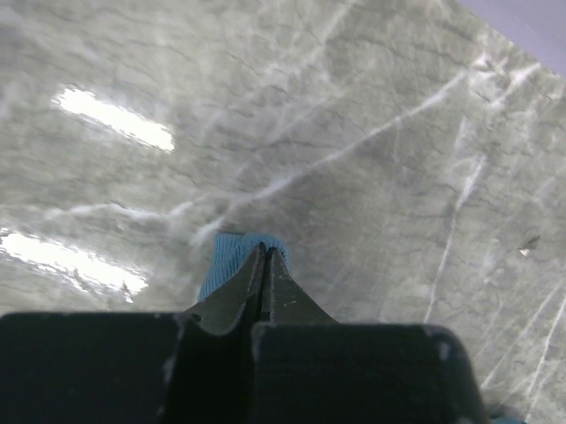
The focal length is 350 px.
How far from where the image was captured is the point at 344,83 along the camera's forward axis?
165 mm

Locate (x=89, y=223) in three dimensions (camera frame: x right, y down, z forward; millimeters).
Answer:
(-86, 4, 153)

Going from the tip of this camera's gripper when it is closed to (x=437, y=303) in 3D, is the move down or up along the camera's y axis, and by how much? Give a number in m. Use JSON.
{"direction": "down", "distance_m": 0.034}

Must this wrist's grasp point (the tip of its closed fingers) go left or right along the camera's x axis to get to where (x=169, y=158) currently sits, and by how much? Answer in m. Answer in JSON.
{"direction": "left", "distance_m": 0.045}

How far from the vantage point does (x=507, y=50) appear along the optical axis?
18.0cm

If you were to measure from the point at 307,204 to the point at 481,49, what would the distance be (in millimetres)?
121

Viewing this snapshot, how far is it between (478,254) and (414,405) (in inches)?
7.89

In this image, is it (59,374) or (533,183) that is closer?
(59,374)

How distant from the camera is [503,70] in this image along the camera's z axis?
0.18m

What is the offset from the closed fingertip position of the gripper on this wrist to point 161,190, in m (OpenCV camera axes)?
(-0.049, -0.029, 0.008)

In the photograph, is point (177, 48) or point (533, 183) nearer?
point (177, 48)

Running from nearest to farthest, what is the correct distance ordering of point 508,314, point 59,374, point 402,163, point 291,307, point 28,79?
point 59,374 < point 291,307 < point 28,79 < point 402,163 < point 508,314

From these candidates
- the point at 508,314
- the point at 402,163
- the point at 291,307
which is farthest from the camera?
the point at 508,314

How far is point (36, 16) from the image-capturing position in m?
0.14

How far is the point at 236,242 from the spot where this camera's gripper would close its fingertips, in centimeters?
2.5

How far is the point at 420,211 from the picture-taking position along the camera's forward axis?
0.19 metres

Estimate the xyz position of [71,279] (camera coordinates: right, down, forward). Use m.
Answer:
(-0.096, 0.030, 0.156)

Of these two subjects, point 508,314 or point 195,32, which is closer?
point 195,32

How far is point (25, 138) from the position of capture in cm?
14.2

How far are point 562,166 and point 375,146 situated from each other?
12.0cm

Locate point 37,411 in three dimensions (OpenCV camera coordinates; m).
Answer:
(-0.020, 0.016, 0.029)

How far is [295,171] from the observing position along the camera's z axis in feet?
0.55

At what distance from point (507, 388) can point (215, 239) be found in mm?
216

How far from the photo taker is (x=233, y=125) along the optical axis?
158 mm

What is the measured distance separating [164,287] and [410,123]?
0.484ft

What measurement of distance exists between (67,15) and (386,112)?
0.478ft

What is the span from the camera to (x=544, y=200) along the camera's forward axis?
20.3 cm
